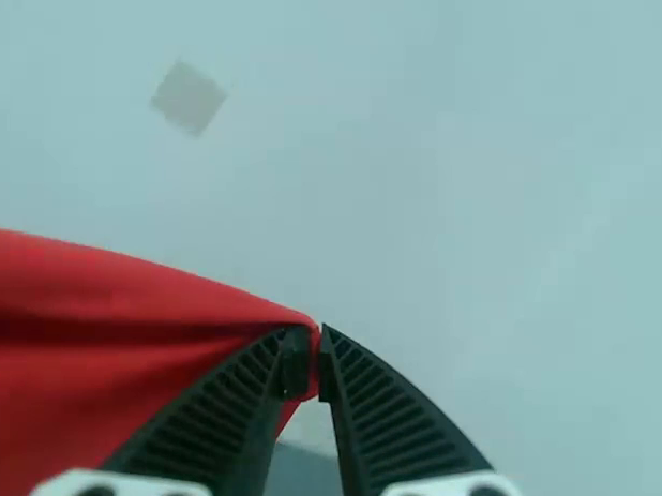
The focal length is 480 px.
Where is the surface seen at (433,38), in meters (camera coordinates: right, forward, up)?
(0.105, 0.498, 0.216)

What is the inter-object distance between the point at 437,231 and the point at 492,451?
1.086 feet

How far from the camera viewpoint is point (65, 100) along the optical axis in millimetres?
471

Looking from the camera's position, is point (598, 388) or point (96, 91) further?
point (598, 388)

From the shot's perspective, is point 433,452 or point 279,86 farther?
point 279,86

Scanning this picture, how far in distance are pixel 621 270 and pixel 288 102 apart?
449 mm

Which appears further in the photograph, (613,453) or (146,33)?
(613,453)

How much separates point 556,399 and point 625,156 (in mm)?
325

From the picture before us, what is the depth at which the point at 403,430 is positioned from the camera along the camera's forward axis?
91 mm

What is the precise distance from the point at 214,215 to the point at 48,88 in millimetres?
195

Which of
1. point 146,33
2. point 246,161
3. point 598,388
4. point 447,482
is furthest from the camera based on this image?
point 598,388

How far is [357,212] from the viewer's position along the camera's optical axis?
571mm

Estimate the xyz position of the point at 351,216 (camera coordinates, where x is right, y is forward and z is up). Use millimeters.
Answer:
(25, 572, 37)

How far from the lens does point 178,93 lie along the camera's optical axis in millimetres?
488

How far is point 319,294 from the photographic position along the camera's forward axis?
612mm

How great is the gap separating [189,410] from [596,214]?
0.59 metres

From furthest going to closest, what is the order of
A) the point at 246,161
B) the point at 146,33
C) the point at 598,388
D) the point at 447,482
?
the point at 598,388 → the point at 246,161 → the point at 146,33 → the point at 447,482

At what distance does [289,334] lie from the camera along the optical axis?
5.00 inches

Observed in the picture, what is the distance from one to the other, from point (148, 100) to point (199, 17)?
94 millimetres

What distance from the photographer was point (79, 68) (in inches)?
18.21

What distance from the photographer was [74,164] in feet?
1.63

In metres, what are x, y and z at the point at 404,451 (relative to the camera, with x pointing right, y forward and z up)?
(0.013, 0.086, -0.036)

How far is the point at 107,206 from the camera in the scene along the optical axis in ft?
1.71
